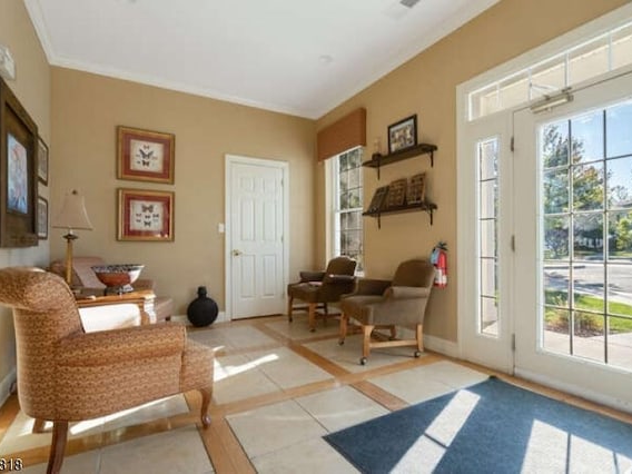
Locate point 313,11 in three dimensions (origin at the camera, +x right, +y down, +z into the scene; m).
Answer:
(-0.02, -1.95, 2.97)

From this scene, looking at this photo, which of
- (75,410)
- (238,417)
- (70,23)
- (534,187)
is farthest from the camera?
(70,23)

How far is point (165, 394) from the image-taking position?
1.75 metres

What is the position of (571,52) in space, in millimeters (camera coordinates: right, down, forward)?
(1727, -1245, 2309)

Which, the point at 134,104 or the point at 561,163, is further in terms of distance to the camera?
the point at 134,104

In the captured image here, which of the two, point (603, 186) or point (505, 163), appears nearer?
point (603, 186)

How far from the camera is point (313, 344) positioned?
3.50 metres

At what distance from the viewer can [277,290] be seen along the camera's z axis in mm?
4969

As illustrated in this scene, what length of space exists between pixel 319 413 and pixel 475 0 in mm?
3321

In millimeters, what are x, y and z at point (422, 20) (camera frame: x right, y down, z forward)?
(950, -1935, 3062)

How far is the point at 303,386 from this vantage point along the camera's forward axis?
96.7 inches

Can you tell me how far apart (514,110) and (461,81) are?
0.61 m

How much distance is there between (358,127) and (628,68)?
8.57ft

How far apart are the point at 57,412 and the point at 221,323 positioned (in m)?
2.96

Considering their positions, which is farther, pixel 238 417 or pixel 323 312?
pixel 323 312

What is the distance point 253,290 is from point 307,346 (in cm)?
161

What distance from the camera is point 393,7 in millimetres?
2882

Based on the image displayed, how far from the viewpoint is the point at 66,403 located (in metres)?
1.53

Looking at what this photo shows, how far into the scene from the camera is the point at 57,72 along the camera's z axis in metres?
3.73

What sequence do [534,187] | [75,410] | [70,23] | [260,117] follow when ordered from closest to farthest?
1. [75,410]
2. [534,187]
3. [70,23]
4. [260,117]

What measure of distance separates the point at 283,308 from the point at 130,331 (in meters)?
3.42

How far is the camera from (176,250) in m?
4.29

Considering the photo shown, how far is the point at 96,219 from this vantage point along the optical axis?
3.89m
